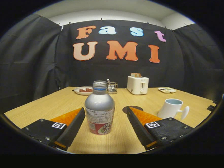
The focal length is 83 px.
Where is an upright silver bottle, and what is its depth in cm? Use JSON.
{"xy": [99, 107], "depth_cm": 16.9}
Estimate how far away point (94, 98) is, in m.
0.178
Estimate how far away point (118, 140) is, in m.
0.172
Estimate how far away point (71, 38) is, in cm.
93.0
